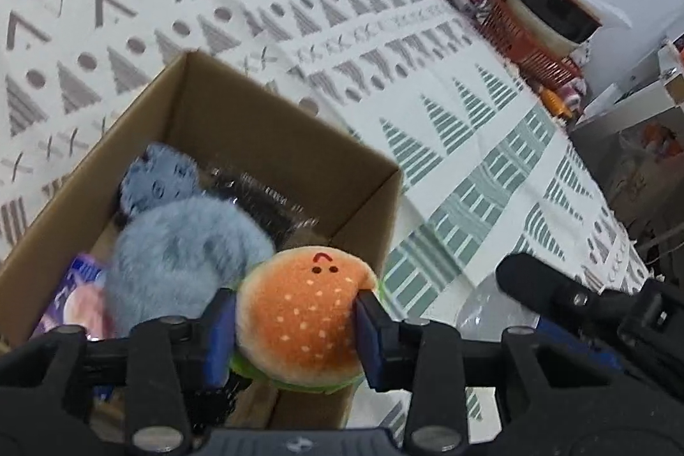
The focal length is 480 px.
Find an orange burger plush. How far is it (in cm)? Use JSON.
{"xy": [306, 314], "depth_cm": 13.7}
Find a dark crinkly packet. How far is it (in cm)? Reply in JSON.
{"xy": [258, 199], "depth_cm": 31.2}
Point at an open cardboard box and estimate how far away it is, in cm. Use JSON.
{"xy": [239, 106], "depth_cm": 28.9}
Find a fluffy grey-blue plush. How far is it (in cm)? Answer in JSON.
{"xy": [182, 259], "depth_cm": 20.6}
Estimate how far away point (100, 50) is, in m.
0.345
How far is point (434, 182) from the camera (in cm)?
44.6
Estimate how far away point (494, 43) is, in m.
0.688
